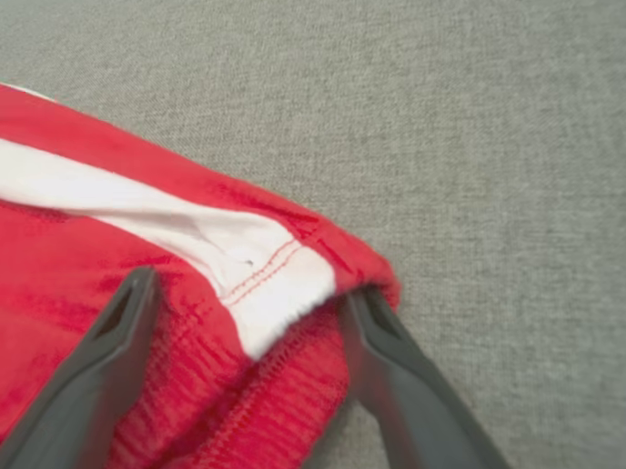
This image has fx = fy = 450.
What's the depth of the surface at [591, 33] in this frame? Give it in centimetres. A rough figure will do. 13
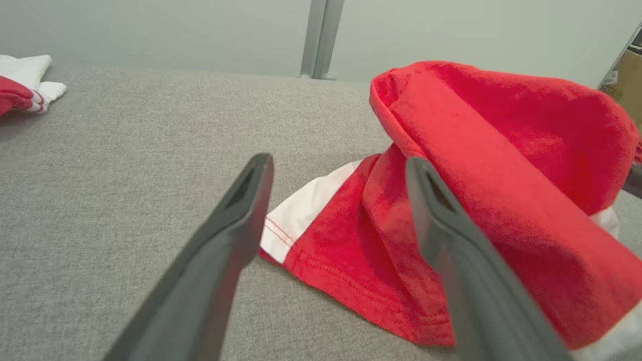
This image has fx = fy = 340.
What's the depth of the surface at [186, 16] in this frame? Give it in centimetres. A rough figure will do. 57
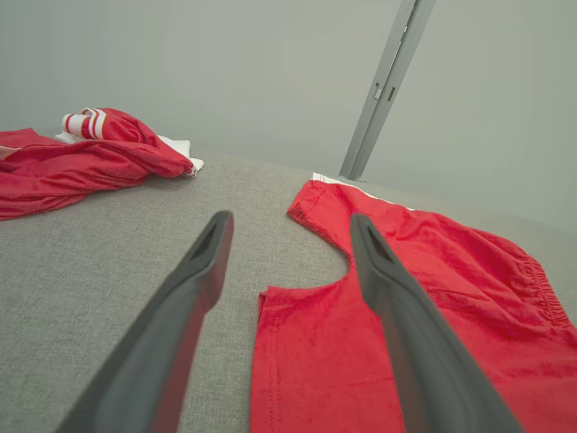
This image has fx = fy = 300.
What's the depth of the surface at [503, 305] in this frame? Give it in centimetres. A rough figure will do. 29
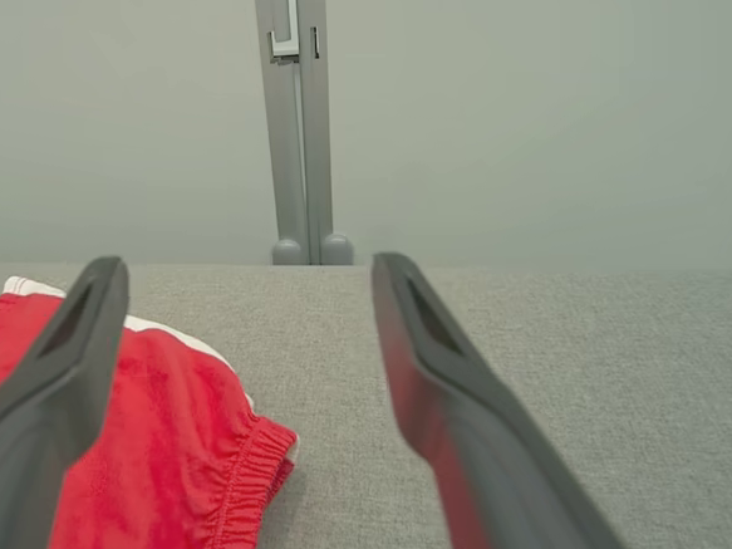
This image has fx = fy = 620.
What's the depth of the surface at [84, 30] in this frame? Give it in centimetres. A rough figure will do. 63
